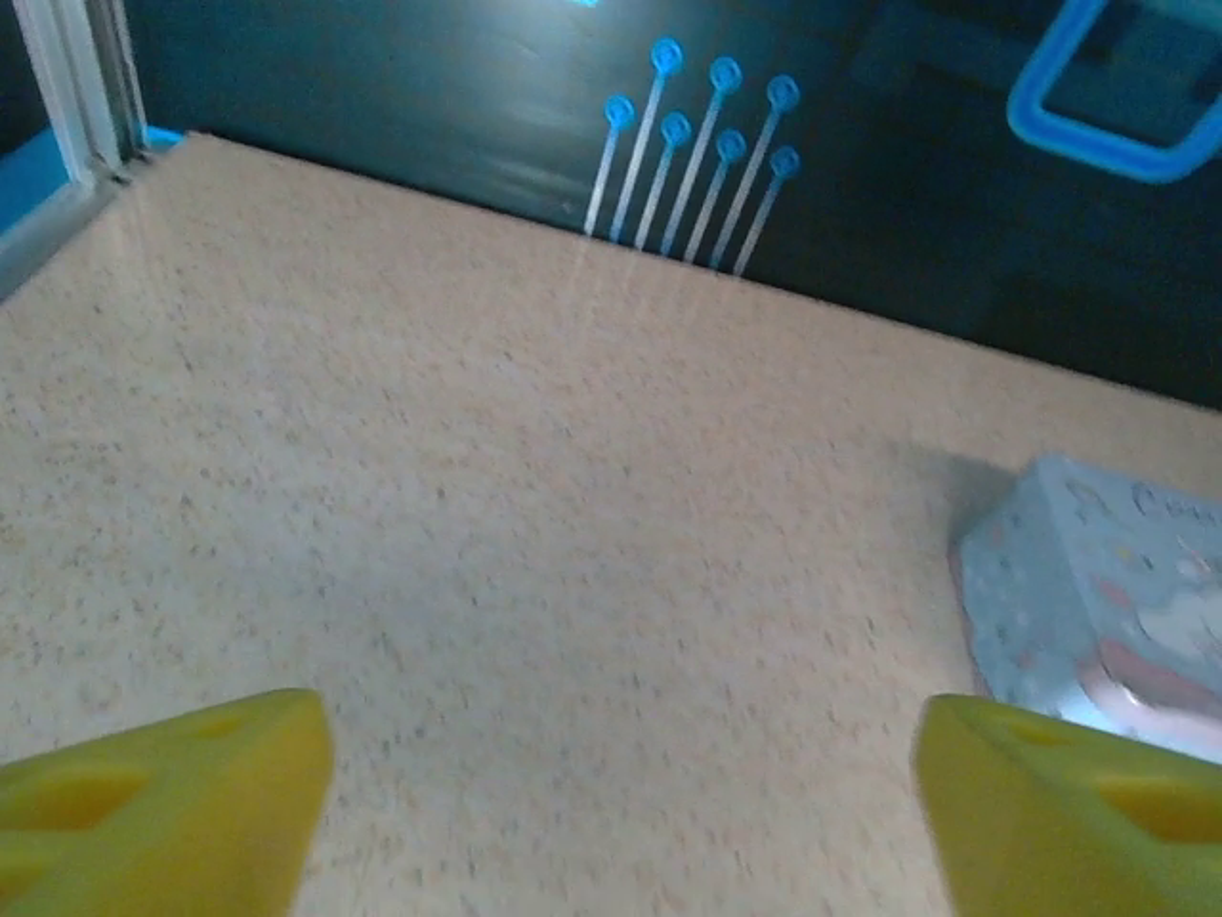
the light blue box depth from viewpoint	11.6 inches
